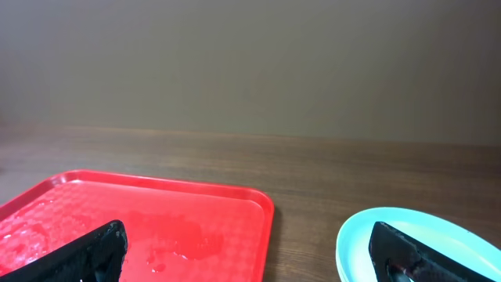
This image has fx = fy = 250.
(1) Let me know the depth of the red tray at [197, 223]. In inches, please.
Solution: 14.2
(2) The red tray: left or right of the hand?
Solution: left
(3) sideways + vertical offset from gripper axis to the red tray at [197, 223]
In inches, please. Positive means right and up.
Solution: (-2.9, -7.3)
